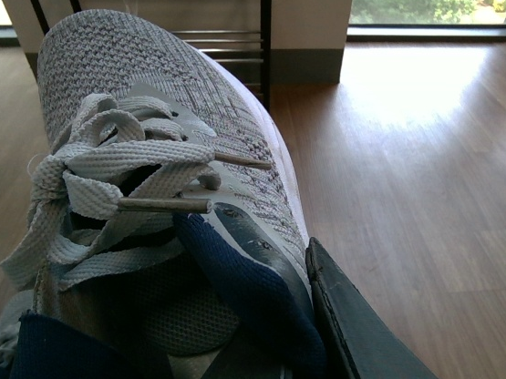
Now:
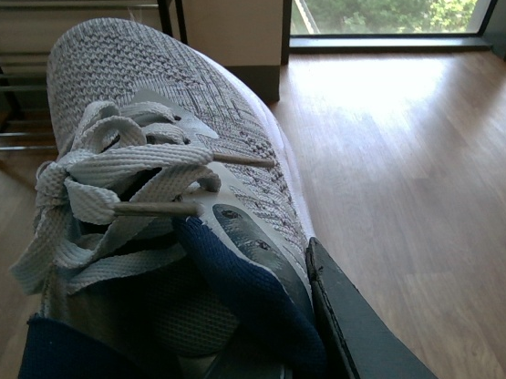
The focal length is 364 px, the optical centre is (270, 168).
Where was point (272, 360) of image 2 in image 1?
on the gripper
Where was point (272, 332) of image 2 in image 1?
on the gripper
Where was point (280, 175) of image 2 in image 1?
moved
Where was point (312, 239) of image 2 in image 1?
on the gripper
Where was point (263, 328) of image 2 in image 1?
on the gripper
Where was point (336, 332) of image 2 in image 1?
on the gripper
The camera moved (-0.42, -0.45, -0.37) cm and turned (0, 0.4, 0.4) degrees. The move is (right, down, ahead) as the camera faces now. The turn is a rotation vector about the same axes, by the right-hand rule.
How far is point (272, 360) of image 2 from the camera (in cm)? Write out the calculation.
In image 1: it moves with the camera, so can't triangulate
Estimated depth: about 6.0 cm
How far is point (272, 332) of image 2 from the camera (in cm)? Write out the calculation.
In image 1: it moves with the camera, so can't triangulate
Estimated depth: about 6.4 cm
